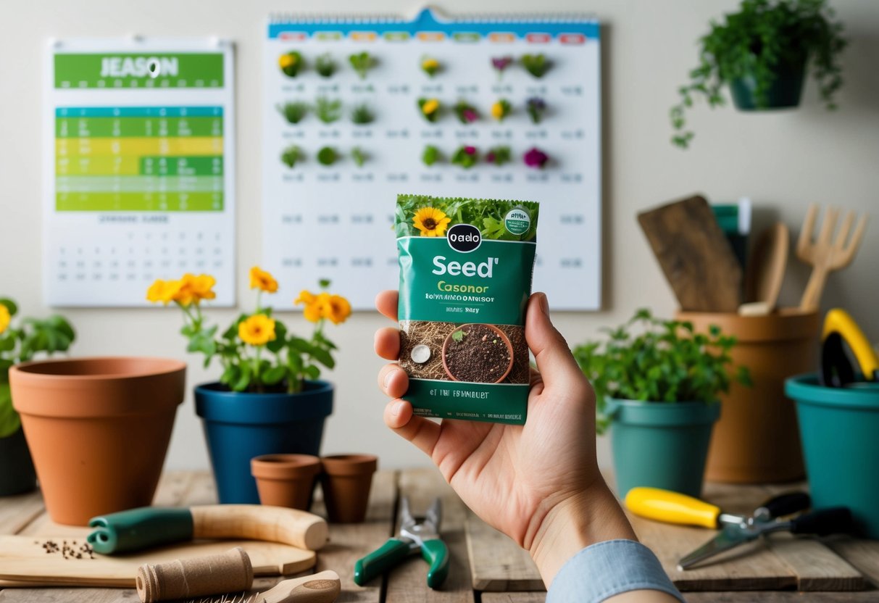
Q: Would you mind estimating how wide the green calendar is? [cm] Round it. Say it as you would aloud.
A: twenty-four centimetres
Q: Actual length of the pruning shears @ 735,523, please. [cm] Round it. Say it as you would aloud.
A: twenty-three centimetres
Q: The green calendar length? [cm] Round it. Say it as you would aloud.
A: thirty-three centimetres
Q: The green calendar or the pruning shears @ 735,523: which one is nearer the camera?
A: the pruning shears
